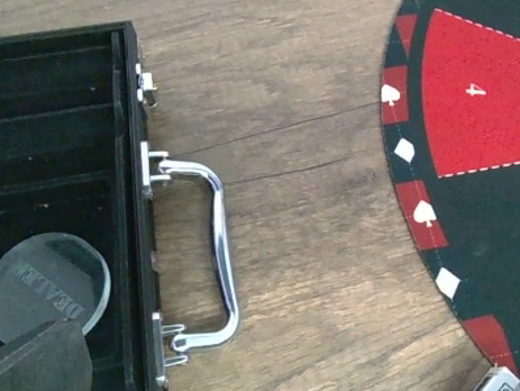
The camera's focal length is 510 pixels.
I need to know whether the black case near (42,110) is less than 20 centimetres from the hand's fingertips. No
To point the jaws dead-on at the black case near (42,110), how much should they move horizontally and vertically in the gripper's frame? Left by 17.4 centimetres / down by 3.2 centimetres
